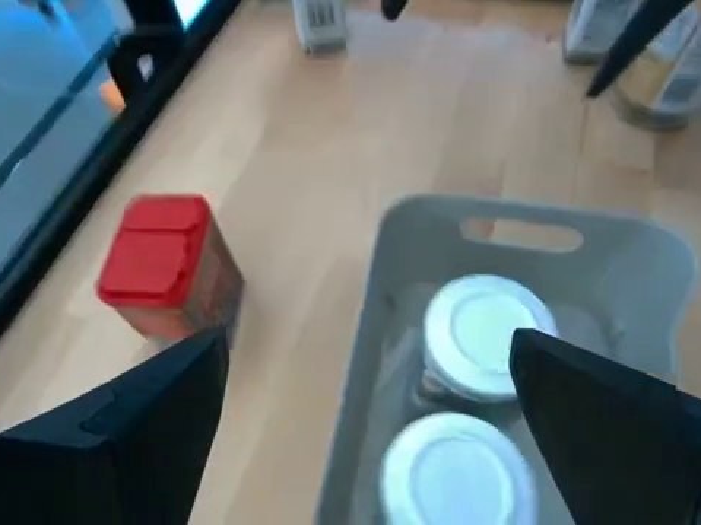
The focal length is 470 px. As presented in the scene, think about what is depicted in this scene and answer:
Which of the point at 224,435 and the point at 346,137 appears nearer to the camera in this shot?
the point at 224,435

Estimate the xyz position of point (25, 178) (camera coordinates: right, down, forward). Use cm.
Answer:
(-115.3, -29.9, 158.8)

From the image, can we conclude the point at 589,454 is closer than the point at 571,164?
Yes

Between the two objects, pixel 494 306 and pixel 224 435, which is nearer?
pixel 494 306

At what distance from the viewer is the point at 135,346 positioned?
29.3 cm

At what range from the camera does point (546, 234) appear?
317 millimetres

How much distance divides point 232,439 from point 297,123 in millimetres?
250

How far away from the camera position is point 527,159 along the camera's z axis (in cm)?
35.1

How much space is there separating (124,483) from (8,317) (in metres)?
0.318

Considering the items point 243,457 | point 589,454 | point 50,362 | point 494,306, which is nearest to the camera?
point 589,454

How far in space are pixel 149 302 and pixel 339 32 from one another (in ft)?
1.020

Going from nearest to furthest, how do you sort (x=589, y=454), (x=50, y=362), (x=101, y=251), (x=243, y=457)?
(x=589, y=454)
(x=243, y=457)
(x=50, y=362)
(x=101, y=251)

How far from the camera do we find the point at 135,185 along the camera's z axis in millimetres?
363

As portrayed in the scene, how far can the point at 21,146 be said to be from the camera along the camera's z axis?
1671 mm

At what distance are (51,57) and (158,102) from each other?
6.721 feet

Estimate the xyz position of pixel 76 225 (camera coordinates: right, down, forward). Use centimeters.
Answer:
(-20.8, -2.8, 34.4)

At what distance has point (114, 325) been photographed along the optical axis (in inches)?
11.85

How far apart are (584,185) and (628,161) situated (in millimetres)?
40

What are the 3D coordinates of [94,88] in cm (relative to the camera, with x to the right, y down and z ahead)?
(-102.2, -69.7, 181.0)

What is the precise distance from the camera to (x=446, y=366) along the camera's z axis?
0.532 feet

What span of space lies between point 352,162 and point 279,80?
0.393 feet

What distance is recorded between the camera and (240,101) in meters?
0.405

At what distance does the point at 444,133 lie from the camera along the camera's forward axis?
0.370 metres
